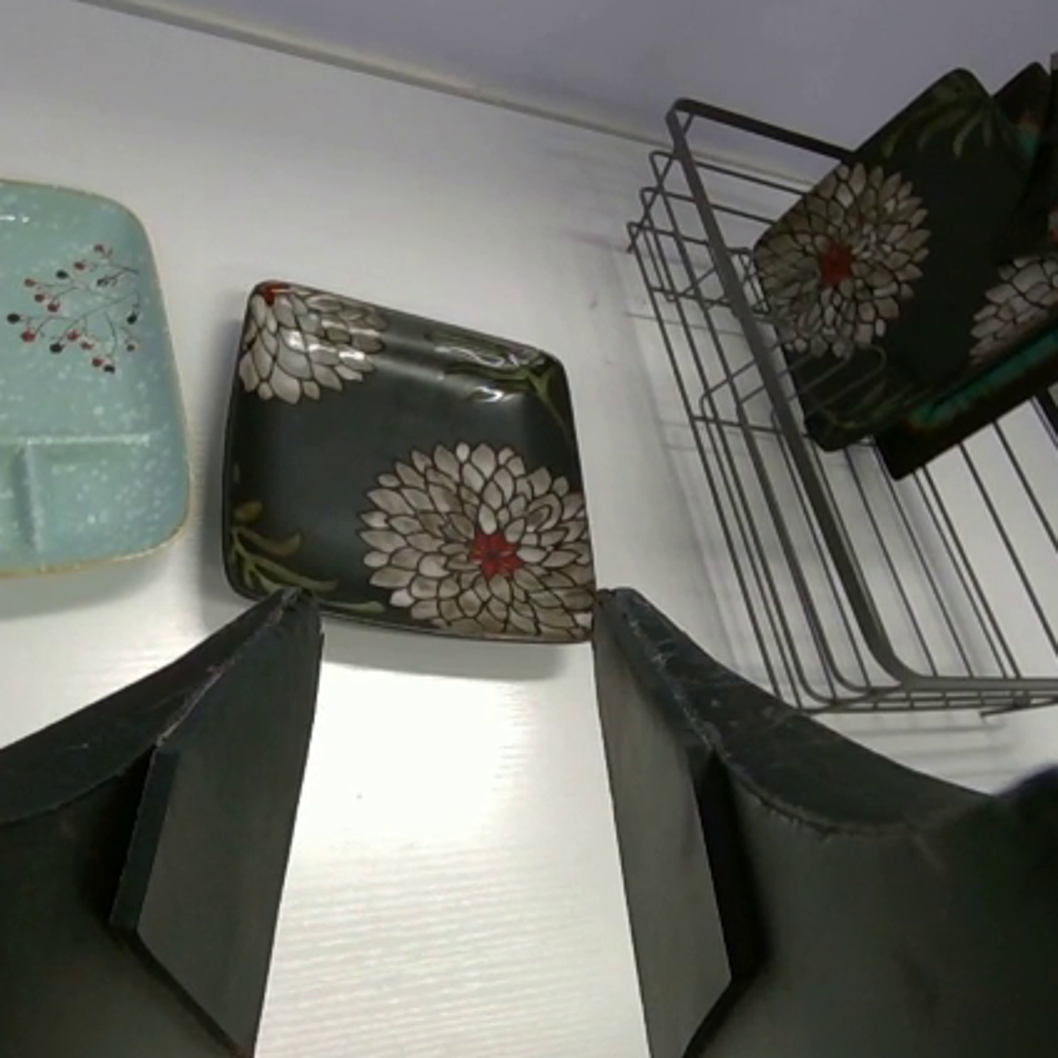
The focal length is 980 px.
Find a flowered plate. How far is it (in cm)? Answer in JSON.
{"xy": [402, 482], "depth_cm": 49.4}
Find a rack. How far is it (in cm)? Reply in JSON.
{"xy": [979, 582], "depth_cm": 68.6}
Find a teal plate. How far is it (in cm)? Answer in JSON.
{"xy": [16, 420], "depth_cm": 42.6}
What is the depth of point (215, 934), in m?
0.095
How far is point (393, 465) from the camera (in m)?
0.497
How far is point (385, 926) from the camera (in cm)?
39.2
